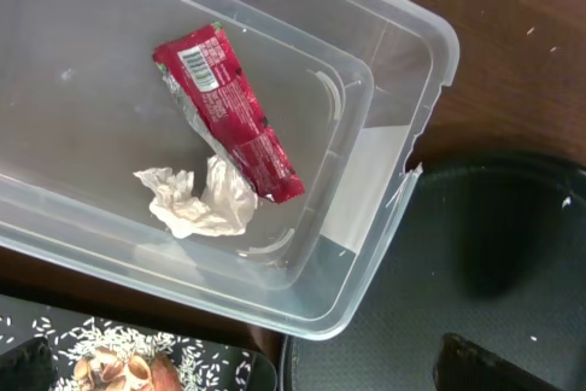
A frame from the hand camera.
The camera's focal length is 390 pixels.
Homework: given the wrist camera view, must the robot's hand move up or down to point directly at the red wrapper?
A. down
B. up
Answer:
B
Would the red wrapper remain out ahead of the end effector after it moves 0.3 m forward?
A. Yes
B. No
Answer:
B
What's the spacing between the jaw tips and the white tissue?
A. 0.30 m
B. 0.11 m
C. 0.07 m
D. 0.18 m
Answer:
D
